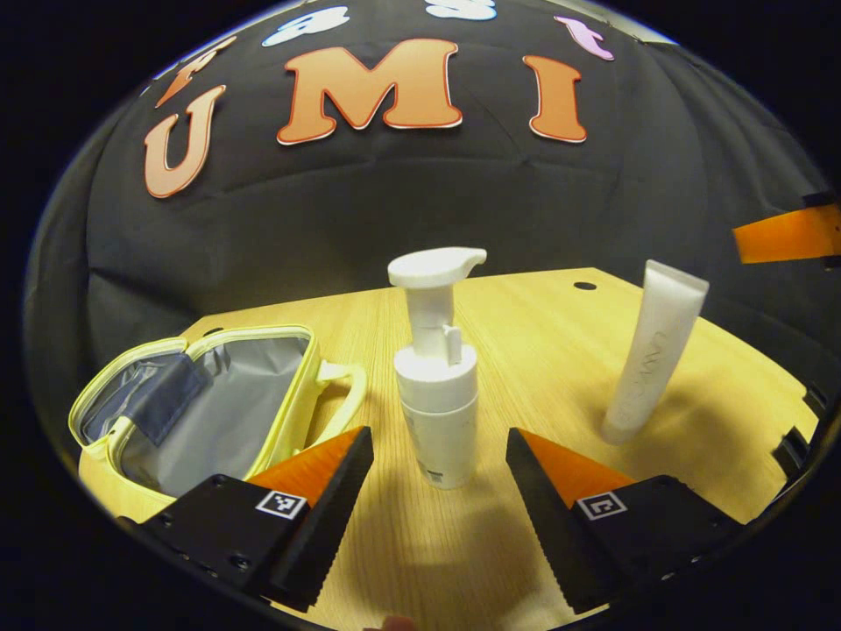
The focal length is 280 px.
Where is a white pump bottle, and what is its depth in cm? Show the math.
Location: (437, 386)
Edges: (394, 365), (476, 369)
Size in the image = √((476 - 394)² + (369 - 365)²) = 82 px
Real size ≈ 3.9 cm
Distance from the camera = focal length · real size / size in the image = 280 · 3.9 / 82 = 13.3 cm
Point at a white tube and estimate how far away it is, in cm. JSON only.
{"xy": [652, 355], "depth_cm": 15.6}
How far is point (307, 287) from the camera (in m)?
0.624
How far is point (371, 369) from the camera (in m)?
0.363
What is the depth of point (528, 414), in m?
0.261
